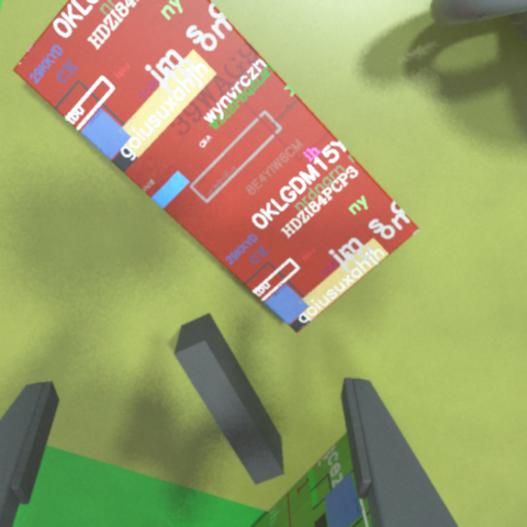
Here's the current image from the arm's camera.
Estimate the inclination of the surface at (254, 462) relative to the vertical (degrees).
90°
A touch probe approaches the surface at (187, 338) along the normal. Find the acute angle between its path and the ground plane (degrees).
0°
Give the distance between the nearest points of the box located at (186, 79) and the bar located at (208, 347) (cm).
2.8 cm
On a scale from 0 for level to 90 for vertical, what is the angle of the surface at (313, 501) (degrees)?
90°
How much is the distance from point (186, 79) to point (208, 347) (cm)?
10.2 cm
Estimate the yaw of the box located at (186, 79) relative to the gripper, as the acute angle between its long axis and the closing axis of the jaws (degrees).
45°
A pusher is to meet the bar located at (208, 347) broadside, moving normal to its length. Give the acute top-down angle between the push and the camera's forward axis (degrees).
64°
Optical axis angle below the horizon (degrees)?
69°
